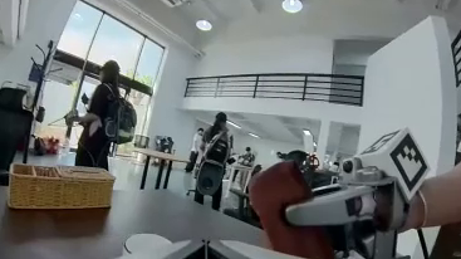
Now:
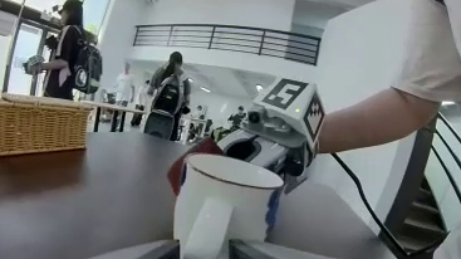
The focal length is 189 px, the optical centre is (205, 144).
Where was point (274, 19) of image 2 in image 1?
[315, 63]
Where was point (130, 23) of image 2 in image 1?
[181, 76]
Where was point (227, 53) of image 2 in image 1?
[272, 100]
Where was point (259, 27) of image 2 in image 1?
[301, 72]
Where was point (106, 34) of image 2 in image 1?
[160, 86]
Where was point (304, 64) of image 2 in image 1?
[350, 105]
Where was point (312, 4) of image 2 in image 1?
[349, 42]
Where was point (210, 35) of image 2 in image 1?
[254, 84]
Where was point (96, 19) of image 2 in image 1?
[151, 73]
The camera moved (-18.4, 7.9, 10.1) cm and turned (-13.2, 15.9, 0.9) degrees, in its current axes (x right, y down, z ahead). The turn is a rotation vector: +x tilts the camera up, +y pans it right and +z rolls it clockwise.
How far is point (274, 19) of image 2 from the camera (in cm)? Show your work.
Same point in image 1: (315, 63)
Lens distortion: too large to triangulate
Depth by eye ≈ 449.4 cm
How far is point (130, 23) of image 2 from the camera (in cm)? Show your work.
Same point in image 1: (181, 76)
Lens distortion: too large to triangulate
Depth by eye ≈ 548.6 cm
